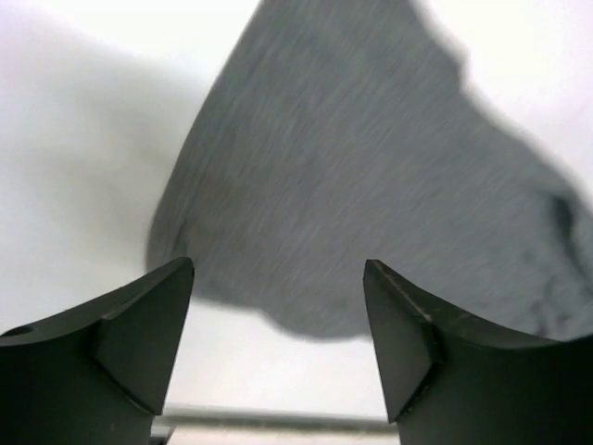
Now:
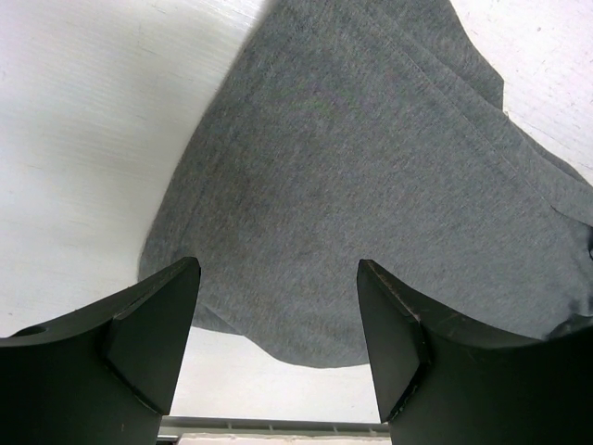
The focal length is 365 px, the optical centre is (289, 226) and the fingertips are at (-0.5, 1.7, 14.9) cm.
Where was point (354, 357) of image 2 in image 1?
[352, 328]
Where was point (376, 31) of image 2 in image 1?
[353, 19]
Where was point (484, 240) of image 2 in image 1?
[458, 210]
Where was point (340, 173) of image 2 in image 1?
[329, 153]
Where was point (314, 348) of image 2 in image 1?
[312, 321]
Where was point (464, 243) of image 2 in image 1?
[441, 213]
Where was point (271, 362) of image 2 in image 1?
[271, 337]
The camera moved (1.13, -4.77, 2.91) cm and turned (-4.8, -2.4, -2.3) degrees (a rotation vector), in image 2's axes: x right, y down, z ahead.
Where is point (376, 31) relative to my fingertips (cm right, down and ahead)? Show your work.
In image 1: (353, 19)
Lens distortion: small
Corrected for the turn = (353, 19) rotated by (4.8, 2.4, 2.3) degrees = (382, -22)
Disparity in y = -22 - 31 = -53 px
Pixels from centre = -22 - 226 = -248 px
Depth = (focal length * move down - pixels from centre * move ahead) / disparity = (365 * (-4.77) - (-248) * 2.91) / (-53) = (-1741.05 - (-721.68)) / (-53) = -1019.37 / (-53) = 19.2 cm
Right of the camera = (x - centre x) * depth / focal length = (376 - 289) * 19.2 / 365 = 4.6 cm
Down from the camera = (y - centre y) * depth / focal length = (31 - 226) * 19.2 / 365 = -10.3 cm
From the fingertips = (right, down, depth) - fingertips = (4.6, -10.3, 19.2) - (-0.5, 1.7, 14.9) = (5.1, -12.0, 4.3) cm
Between the fingers? no
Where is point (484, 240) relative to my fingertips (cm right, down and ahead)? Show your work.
In image 1: (458, 210)
Lens distortion: small
Corrected for the turn = (458, 210) rotated by (4.8, 2.4, 2.3) degrees = (479, 186)
Disparity in y = 186 - 240 = -54 px
Pixels from centre = 186 - 226 = -40 px
Depth = (focal length * move down - pixels from centre * move ahead) / disparity = (365 * (-4.77) - (-40) * 2.91) / (-54) = (-1741.05 - (-116.4)) / (-54) = -1624.65 / (-54) = 30.1 cm
Right of the camera ~ 16.3 cm
Down from the camera ~ 1.2 cm
From the fingertips = (right, down, depth) - fingertips = (16.3, 1.2, 30.1) - (-0.5, 1.7, 14.9) = (16.8, -0.5, 15.2) cm
Between the fingers? no
